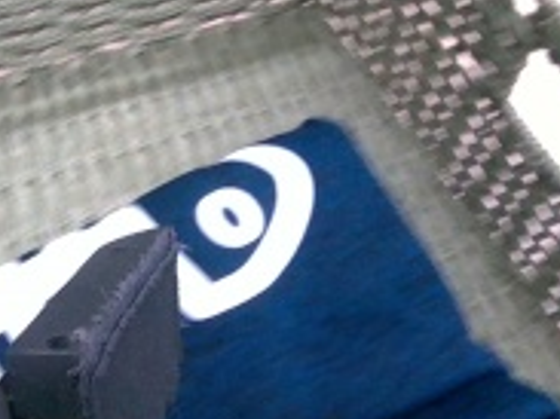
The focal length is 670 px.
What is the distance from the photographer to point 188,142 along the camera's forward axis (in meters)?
0.31

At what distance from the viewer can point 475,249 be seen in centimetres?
27.8

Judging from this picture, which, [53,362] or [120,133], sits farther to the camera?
[120,133]

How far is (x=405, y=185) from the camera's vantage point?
0.30 meters

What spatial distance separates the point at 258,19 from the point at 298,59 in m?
0.03

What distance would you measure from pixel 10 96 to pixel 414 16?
188 millimetres

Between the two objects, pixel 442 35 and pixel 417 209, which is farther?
pixel 417 209

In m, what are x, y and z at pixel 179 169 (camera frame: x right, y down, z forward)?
(-0.044, -0.017, 0.299)

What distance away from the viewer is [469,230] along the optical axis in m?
0.28

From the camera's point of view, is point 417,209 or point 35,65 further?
point 35,65

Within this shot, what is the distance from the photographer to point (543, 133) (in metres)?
0.23

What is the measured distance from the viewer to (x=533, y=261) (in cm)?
25.4

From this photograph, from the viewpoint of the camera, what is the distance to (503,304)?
26.5 centimetres

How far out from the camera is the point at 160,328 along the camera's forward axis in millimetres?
94

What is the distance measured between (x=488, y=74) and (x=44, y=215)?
0.19 meters

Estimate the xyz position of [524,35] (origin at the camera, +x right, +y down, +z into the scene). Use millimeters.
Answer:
(79, -56, 210)

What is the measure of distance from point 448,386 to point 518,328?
2.73 inches
